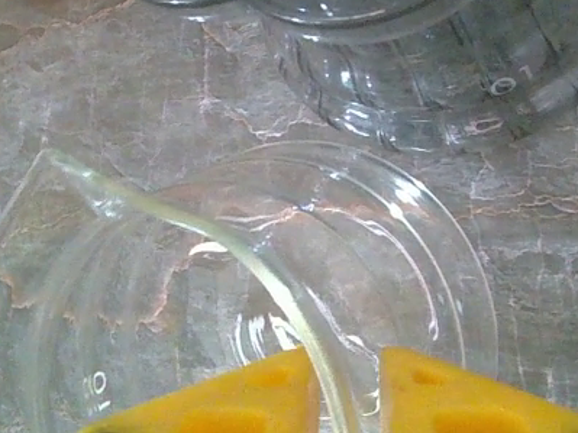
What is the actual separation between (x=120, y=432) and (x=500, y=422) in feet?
0.149

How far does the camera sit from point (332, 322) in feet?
0.585

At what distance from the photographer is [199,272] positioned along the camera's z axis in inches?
7.87

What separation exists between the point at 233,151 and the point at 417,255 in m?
0.072

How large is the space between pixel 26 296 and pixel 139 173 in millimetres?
69

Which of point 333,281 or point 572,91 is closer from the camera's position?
point 572,91

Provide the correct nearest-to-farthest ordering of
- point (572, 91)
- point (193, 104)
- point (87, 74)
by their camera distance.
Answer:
point (572, 91)
point (193, 104)
point (87, 74)

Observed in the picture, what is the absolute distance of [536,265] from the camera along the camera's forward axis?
0.503ft

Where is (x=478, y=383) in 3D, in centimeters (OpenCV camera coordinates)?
(2.6, 2.3, 7.7)

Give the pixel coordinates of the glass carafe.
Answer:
(213, 297)

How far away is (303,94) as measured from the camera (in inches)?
6.83

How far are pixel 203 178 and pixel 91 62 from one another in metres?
0.069

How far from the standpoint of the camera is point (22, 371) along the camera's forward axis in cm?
23.4

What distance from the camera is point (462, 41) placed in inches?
4.07

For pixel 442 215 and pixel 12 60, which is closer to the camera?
pixel 442 215

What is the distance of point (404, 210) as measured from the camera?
0.169 meters

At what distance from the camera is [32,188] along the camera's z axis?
233 mm

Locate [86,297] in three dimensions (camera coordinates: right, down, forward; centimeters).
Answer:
(-7.4, 2.9, 22.1)
